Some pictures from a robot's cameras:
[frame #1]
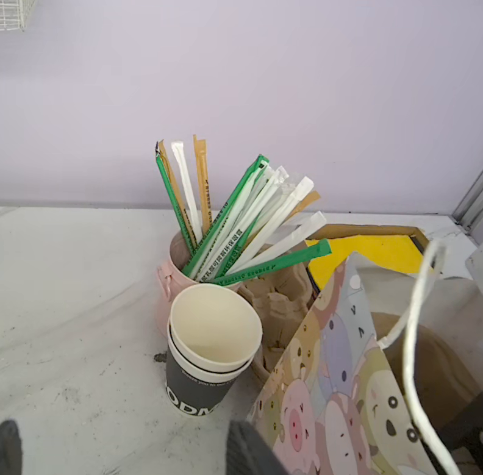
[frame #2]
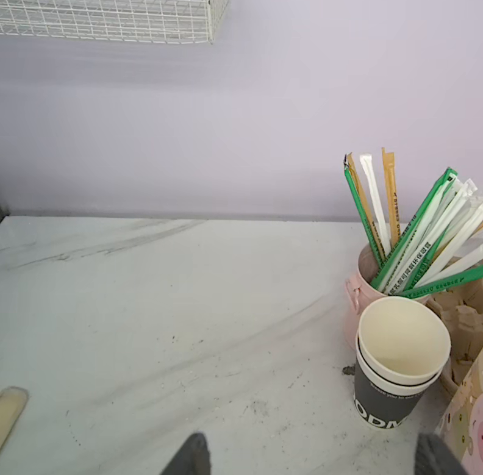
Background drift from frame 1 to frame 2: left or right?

right

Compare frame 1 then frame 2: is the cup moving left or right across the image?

right

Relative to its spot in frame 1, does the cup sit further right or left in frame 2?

right

